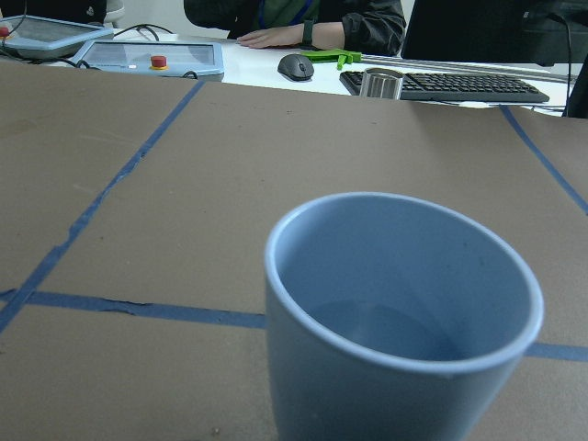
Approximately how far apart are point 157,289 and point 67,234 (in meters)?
0.088

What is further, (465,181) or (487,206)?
(465,181)

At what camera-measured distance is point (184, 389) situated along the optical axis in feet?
0.665

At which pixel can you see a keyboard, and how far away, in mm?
[442,84], 925 mm

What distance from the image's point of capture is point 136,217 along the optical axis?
1.025 feet

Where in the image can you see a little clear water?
[386, 332]

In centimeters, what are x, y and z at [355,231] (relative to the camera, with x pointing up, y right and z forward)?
(-0.5, 2.3, 16.2)

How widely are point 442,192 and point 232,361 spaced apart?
0.249 meters

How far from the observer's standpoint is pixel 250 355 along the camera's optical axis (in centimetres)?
22.2

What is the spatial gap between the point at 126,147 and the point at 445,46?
1.527ft

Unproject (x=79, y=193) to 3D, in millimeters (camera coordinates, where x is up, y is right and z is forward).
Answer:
(20, -169, 332)

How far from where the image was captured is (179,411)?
7.62 inches

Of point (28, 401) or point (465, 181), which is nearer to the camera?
point (28, 401)

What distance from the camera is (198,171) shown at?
37.6cm

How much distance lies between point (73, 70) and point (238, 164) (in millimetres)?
337

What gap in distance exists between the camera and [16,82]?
51.8cm

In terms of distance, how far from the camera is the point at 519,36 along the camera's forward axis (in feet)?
2.059

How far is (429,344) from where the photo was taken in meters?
0.167

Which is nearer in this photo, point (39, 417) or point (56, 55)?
point (39, 417)
